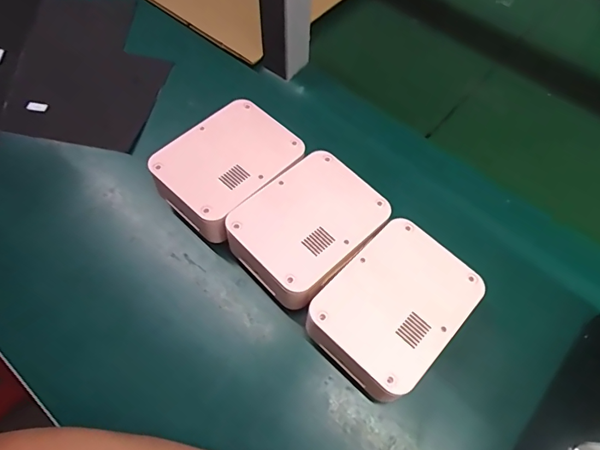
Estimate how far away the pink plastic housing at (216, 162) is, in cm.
43.4
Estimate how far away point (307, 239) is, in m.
0.371
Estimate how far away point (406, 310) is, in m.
0.339
